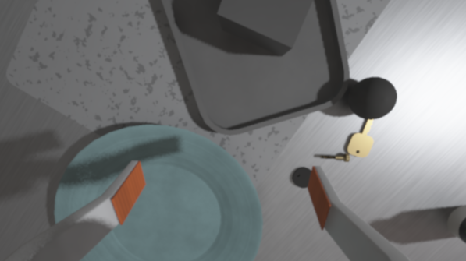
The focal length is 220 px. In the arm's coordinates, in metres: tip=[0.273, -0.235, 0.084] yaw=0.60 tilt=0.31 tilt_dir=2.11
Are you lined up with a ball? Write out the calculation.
Ball: pixel (372, 98)
Going straight down, the gripper lands at: (232, 137)
Error right in the image ≈ 0.130 m
Error up in the image ≈ 0.049 m
Image right, in the arm's axes = (cos(yaw), sin(yaw)) = (cos(0.60), sin(0.60)) = (0.825, 0.565)
Image up, in the arm's axes = (-sin(yaw), cos(yaw)) = (-0.565, 0.825)
Move = error right × image right + error up × image up = 0.130 × (0.825, 0.565) + 0.049 × (-0.565, 0.825) = (0.080, 0.114) m
Goal = tip + move = (0.273, -0.235) + (0.080, 0.114) = (0.353, -0.121) m
Distance to move = √(0.080² + 0.114²) = 0.139 m
Lined up (within 0.02 m)? 0.139 ≥ 0.02, so no
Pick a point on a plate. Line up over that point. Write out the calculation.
Plate: pixel (171, 219)
Going straight down, the gripper lands at: (232, 137)
Error right in the image ≈ -0.072 m
Error up in the image ≈ -0.102 m
Image right, in the arm's axes = (cos(yaw), sin(yaw)) = (cos(0.60), sin(0.60)) = (0.825, 0.565)
Image up, in the arm's axes = (-sin(yaw), cos(yaw)) = (-0.565, 0.825)
Move = error right × image right + error up × image up = -0.072 × (0.825, 0.565) + (-0.102) × (-0.565, 0.825) = (-0.002, -0.125) m
Goal = tip + move = (0.273, -0.235) + (-0.002, -0.125) = (0.271, -0.360) m
Distance to move = √((-0.002)² + (-0.125)²) = 0.125 m
Lined up before moving (within 0.02 m)? 0.125 ≥ 0.02, so no
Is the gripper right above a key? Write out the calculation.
Key: pixel (301, 177)
Going straight down, the gripper lands at: (232, 137)
Error right in the image ≈ 0.082 m
Error up in the image ≈ -0.045 m
Image right, in the arm's axes = (cos(yaw), sin(yaw)) = (cos(0.60), sin(0.60)) = (0.825, 0.565)
Image up, in the arm's axes = (-sin(yaw), cos(yaw)) = (-0.565, 0.825)
Move = error right × image right + error up × image up = 0.082 × (0.825, 0.565) + (-0.045) × (-0.565, 0.825) = (0.093, 0.009) m
Goal = tip + move = (0.273, -0.235) + (0.093, 0.009) = (0.366, -0.226) m
Distance to move = √(0.093² + 0.009²) = 0.093 m
Lined up (within 0.02 m)? 0.093 ≥ 0.02, so no
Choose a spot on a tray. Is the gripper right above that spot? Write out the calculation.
Tray: pixel (234, 64)
Going straight down, the gripper lands at: (232, 137)
Error right in the image ≈ 0.001 m
Error up in the image ≈ 0.079 m
Image right, in the arm's axes = (cos(yaw), sin(yaw)) = (cos(0.60), sin(0.60)) = (0.825, 0.565)
Image up, in the arm's axes = (-sin(yaw), cos(yaw)) = (-0.565, 0.825)
Move = error right × image right + error up × image up = 0.001 × (0.825, 0.565) + 0.079 × (-0.565, 0.825) = (-0.044, 0.066) m
Goal = tip + move = (0.273, -0.235) + (-0.044, 0.066) = (0.229, -0.169) m
Distance to move = √((-0.044)² + 0.066²) = 0.079 m
Lined up (within 0.02 m)? 0.079 ≥ 0.02, so no
